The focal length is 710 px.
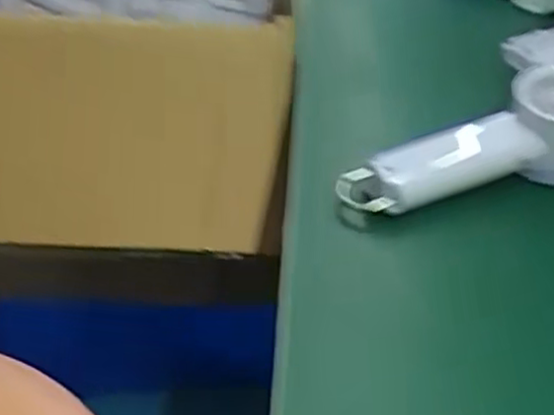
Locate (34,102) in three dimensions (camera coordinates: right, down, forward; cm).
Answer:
(-31.4, -13.7, 94.1)

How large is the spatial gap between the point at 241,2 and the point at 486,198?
591mm

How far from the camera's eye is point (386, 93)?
2.423ft

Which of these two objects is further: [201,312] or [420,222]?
[201,312]

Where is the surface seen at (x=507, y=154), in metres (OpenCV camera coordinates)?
(0.154, -0.036, 0.471)

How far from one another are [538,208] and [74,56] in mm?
548

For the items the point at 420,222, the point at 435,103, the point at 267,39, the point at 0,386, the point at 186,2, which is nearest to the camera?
the point at 0,386

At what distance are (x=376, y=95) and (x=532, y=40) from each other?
0.680ft

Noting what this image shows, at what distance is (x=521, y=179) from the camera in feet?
1.56

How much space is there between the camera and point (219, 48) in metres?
0.68

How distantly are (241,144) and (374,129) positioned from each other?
0.18 m

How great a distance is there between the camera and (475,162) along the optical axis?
468 millimetres

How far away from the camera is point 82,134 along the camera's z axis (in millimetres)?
1001

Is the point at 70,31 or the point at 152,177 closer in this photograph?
the point at 70,31

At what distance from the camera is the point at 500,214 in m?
0.47

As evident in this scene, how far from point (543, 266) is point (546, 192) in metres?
0.05

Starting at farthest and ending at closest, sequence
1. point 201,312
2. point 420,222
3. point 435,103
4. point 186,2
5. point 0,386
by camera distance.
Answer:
point 186,2 → point 201,312 → point 435,103 → point 420,222 → point 0,386

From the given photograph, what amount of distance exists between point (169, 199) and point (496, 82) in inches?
19.61

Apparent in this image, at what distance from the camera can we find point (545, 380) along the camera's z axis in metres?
0.43

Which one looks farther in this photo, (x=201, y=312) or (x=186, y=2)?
(x=186, y=2)

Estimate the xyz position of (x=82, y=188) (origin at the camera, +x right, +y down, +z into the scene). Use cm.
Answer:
(-28.8, -2.8, 107.7)

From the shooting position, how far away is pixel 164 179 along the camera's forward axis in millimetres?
1016

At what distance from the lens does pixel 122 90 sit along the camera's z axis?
0.85m
